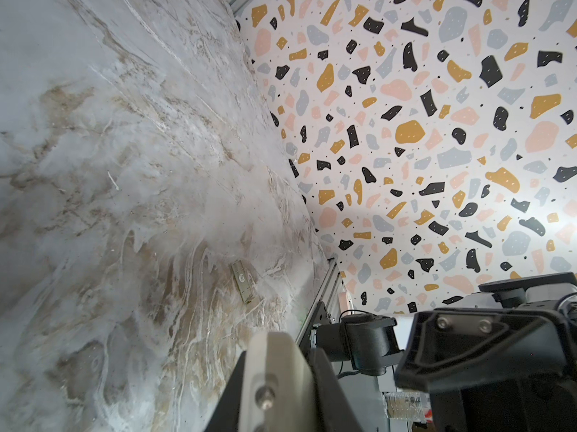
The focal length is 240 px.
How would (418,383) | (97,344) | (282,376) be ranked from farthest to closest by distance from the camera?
(97,344) > (418,383) > (282,376)

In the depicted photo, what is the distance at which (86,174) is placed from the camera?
21.2 centimetres

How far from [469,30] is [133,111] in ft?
2.263

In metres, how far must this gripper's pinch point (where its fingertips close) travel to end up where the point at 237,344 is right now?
0.242

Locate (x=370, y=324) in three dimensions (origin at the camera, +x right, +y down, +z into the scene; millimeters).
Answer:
(136, 171, 407)

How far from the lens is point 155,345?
216mm

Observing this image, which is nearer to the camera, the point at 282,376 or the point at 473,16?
the point at 282,376

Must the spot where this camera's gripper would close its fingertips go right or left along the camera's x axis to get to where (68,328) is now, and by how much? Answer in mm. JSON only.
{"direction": "left", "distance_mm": 156}

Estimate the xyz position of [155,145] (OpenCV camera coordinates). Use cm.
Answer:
(-16.0, -7.9, 28.9)

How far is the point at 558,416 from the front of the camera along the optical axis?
0.114m

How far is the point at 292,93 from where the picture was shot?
0.698 m

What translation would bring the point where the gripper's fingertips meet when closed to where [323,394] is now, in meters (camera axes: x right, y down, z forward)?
(0.014, -0.008, -0.026)

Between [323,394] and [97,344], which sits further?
[97,344]

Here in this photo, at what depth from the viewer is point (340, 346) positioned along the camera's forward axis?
16.85 inches

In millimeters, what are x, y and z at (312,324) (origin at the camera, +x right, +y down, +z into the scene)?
(46, 201, 474)

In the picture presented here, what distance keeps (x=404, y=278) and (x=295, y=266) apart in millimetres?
383

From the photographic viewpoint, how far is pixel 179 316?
0.247 meters

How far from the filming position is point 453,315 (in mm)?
148

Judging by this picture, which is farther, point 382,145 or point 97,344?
point 382,145

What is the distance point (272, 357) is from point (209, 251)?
0.861ft

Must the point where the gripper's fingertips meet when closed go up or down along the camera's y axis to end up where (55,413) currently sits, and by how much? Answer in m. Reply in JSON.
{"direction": "down", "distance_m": 0.066}

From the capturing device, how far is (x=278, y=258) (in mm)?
461

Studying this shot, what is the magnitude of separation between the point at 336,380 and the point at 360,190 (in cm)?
66.5

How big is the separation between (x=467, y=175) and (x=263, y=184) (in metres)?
0.505

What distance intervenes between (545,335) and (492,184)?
0.629 metres

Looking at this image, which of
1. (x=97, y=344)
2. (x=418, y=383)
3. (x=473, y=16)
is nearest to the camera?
(x=418, y=383)

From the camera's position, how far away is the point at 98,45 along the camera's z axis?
10.42 inches
